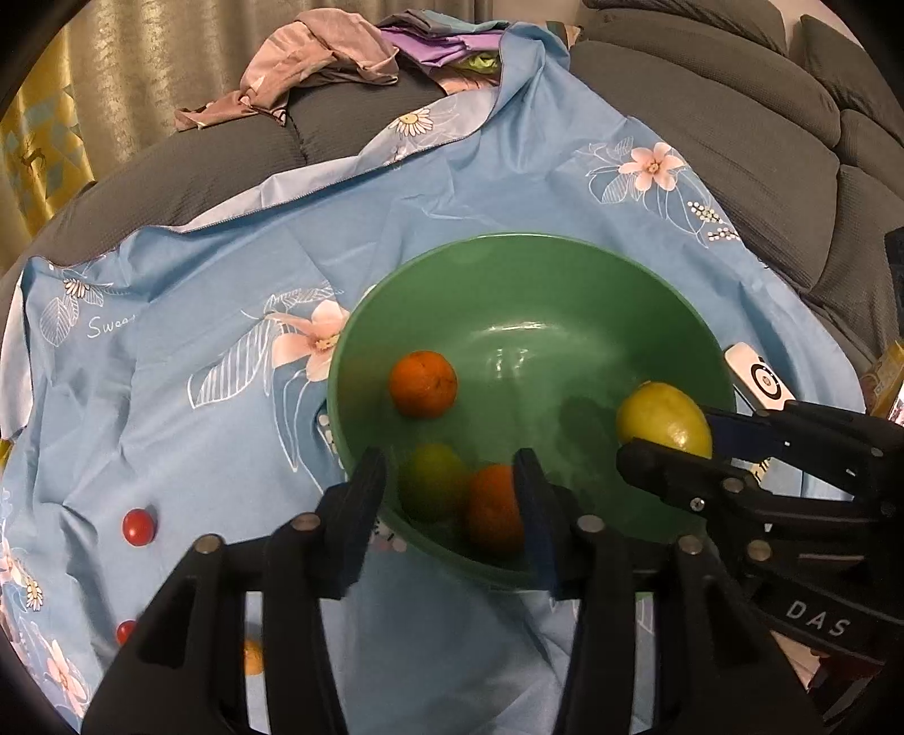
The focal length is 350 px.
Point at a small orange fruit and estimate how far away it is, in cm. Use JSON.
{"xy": [422, 379], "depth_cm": 20.2}
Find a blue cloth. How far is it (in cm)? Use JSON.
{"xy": [164, 396], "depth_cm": 20.7}
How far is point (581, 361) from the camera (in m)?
0.24
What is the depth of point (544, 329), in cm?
25.1
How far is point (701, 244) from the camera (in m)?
0.37
